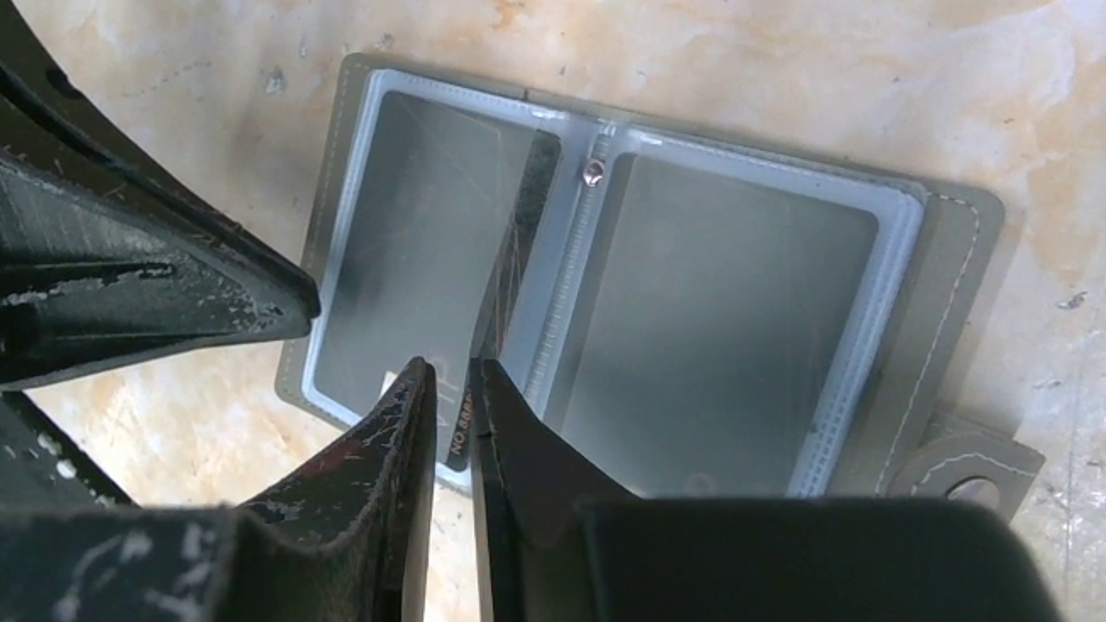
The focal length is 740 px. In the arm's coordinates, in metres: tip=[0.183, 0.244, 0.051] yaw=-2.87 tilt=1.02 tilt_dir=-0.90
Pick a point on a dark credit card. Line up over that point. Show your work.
Dark credit card: pixel (522, 224)
Where the gripper would land: (542, 358)
Offset right in the picture ~ 0.000 m
Offset up in the picture ~ 0.032 m
Picture right, in the arm's axes = (cos(yaw), sin(yaw)) = (cos(-2.87), sin(-2.87)) = (-0.963, -0.268)
Picture up, in the arm's axes = (-sin(yaw), cos(yaw)) = (0.268, -0.963)
Move = offset right * picture right + offset up * picture up = 0.000 * (-0.963, -0.268) + 0.032 * (0.268, -0.963) = (0.009, -0.031) m
Target = tip + move = (0.183, 0.244) + (0.009, -0.031) = (0.192, 0.213) m
Length of the move = sqrt(0.009**2 + (-0.031)**2) = 0.032 m
Lined up already (within 0.02 m)? 0.032 >= 0.02, so no
